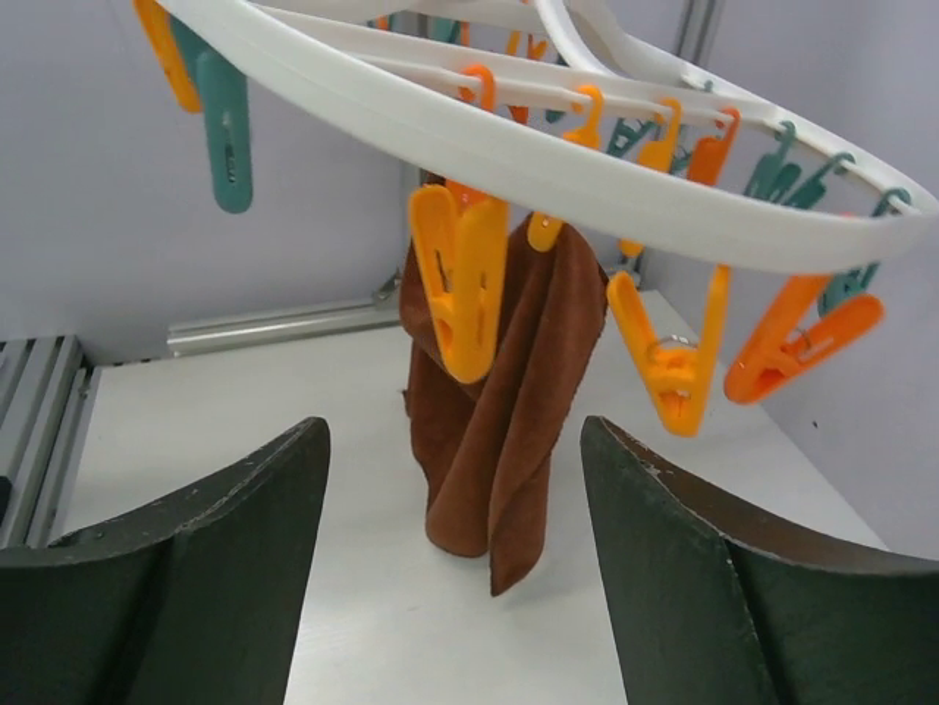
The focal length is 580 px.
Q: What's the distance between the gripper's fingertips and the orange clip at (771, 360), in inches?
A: 5.1 in, roughly.
